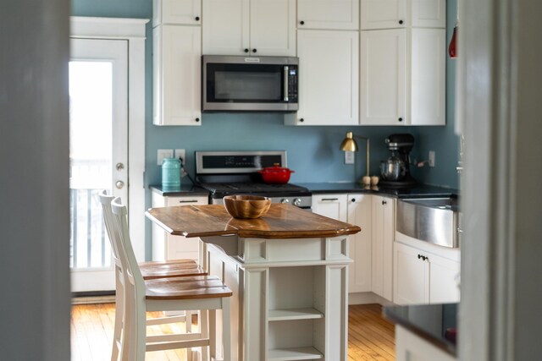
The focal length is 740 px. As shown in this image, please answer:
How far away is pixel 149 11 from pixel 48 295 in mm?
4915

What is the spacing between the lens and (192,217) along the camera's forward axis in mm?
3559

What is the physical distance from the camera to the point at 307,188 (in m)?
5.15

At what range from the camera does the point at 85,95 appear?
534 centimetres

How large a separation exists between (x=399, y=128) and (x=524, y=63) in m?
5.09

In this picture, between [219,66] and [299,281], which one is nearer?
[299,281]

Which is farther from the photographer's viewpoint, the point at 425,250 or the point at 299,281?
the point at 425,250

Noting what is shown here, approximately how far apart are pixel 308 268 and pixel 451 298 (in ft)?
4.28

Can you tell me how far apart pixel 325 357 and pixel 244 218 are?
744 mm

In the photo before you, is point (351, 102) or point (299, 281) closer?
point (299, 281)

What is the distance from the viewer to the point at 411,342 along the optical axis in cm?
153

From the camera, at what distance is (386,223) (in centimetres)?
509

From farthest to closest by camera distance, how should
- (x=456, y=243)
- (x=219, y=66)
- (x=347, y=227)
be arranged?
(x=219, y=66)
(x=456, y=243)
(x=347, y=227)

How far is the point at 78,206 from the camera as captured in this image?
17.4 ft

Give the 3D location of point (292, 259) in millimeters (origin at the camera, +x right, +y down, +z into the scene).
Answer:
(95, 346, 3240)

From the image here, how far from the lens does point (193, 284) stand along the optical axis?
3.29 meters

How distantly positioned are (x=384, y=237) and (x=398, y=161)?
0.73m

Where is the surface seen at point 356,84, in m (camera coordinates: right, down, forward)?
(0.63, -0.71, 5.41)

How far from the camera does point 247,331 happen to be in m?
3.21

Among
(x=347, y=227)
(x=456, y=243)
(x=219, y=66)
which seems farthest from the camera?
(x=219, y=66)

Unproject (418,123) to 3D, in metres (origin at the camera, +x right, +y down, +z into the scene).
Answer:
(1.07, -0.42, 5.32)

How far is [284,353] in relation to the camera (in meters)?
3.35

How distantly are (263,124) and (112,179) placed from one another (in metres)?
1.21
